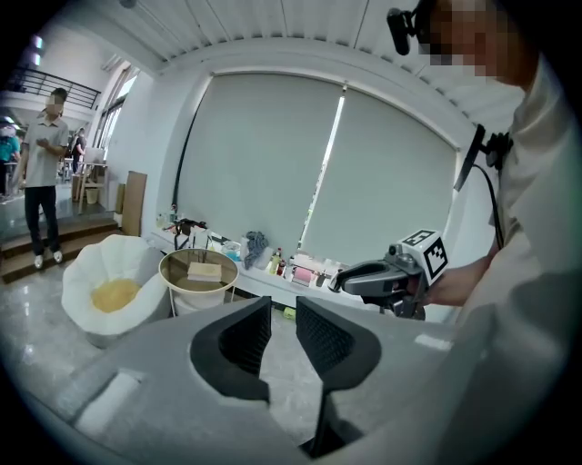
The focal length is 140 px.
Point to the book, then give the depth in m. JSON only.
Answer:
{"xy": [205, 271], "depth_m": 0.857}

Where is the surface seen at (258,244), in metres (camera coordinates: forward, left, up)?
(1.248, 0.275, -0.135)

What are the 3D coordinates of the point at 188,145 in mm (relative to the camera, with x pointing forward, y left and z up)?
(1394, 1302, 1106)

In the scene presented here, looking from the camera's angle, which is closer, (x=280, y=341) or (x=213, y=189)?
(x=280, y=341)

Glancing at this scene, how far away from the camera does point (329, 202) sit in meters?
1.325

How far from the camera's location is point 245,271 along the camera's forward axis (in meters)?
1.314

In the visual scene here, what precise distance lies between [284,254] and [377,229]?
3.407 feet

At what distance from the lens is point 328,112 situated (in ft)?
3.807

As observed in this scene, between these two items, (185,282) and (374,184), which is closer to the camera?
(185,282)

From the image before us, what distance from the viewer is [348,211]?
1316 millimetres

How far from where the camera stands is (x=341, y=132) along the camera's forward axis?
1.188 metres

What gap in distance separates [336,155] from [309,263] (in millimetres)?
1163

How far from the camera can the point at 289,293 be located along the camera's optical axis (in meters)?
1.313

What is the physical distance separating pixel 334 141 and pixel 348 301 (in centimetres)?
164.9

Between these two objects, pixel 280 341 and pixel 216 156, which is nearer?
pixel 280 341

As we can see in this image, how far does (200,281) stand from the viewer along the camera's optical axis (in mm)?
846

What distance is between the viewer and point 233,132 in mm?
1311

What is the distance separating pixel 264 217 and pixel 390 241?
4.607 ft
